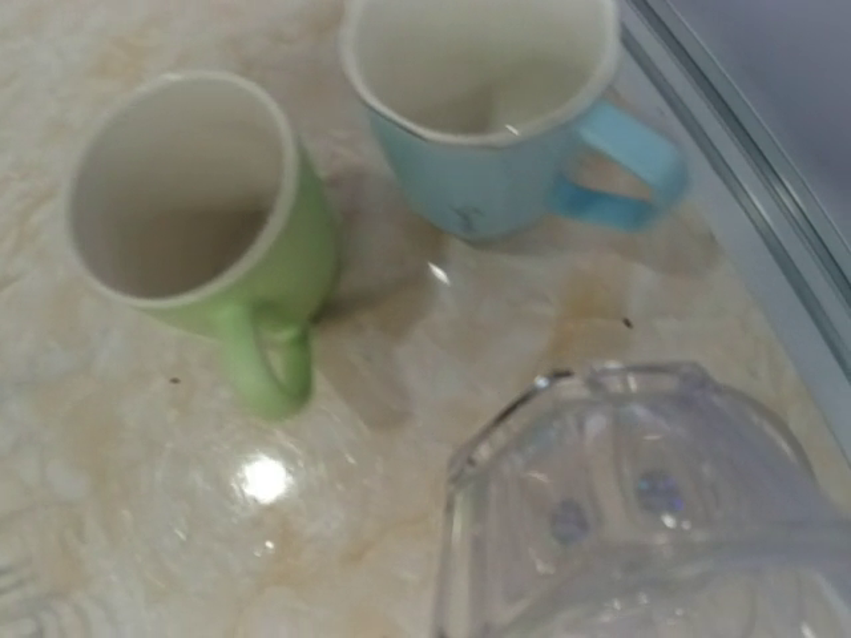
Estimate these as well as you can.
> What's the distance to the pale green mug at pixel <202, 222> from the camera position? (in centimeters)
27.1 centimeters
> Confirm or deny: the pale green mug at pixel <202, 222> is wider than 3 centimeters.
Yes
